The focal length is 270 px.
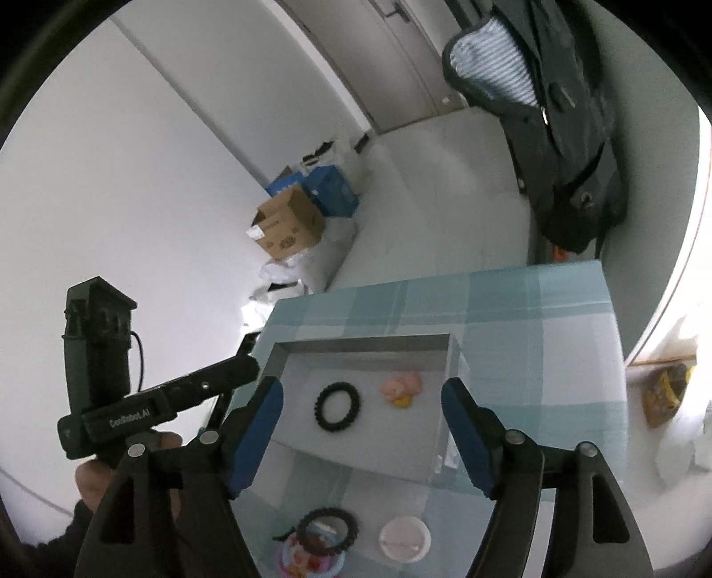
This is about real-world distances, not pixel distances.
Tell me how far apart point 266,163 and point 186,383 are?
146.2cm

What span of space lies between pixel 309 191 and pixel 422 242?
57.5 cm

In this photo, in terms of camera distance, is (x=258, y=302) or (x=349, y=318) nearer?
(x=349, y=318)

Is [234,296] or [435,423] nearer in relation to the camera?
[435,423]

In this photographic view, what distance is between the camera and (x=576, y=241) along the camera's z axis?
333mm

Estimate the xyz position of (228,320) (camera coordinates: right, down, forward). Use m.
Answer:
(-0.578, 0.051, 1.079)

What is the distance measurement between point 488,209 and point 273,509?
106.9cm

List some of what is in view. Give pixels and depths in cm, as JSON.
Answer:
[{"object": "white round disc", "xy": [405, 539], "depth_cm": 14.8}]

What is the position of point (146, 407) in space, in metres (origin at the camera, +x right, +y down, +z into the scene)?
(-0.117, 0.053, 0.106)

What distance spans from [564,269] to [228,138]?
4.748 feet

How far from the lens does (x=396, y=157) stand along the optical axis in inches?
63.28

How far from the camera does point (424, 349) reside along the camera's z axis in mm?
200

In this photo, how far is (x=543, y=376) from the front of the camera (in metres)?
0.17

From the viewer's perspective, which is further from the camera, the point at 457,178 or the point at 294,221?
the point at 457,178

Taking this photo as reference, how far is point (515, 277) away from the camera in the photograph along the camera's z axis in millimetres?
236

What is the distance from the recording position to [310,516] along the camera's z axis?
181mm

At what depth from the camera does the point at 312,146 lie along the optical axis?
1.55 m

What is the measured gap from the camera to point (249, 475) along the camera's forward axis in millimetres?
68
